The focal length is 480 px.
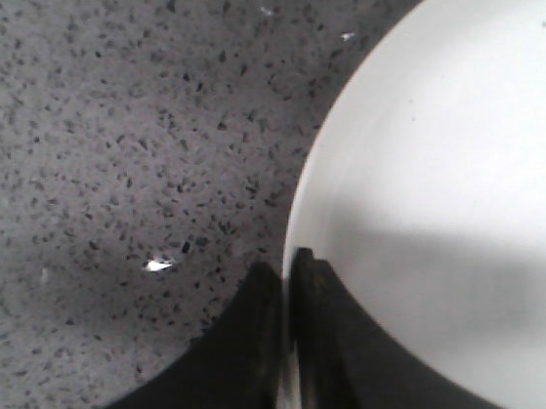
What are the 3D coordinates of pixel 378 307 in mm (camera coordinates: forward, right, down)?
(144, 32, 31)

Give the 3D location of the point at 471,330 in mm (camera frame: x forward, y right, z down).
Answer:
(144, 59, 38)

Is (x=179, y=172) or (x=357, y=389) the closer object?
(x=357, y=389)

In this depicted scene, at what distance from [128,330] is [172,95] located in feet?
0.233

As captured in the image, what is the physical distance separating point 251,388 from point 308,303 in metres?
0.036

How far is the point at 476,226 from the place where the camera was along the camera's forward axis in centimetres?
14.1

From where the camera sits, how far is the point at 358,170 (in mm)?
140

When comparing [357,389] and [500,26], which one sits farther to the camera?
[500,26]

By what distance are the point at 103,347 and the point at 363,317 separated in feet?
0.296

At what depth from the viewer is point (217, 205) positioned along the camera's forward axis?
143 mm

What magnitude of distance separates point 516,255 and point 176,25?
0.121 metres

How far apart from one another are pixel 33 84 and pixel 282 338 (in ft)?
0.337

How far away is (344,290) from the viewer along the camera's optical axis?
0.347 feet

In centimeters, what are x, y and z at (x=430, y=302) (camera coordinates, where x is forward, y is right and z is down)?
(14.4, 4.7, 2.9)

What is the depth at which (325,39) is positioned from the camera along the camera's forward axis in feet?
0.449

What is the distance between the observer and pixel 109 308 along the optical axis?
0.146 metres

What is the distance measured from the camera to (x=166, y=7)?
13.9 cm

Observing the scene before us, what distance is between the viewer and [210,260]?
0.472 feet

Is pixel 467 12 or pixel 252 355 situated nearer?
pixel 252 355

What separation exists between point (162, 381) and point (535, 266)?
118 millimetres

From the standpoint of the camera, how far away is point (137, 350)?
14.7cm
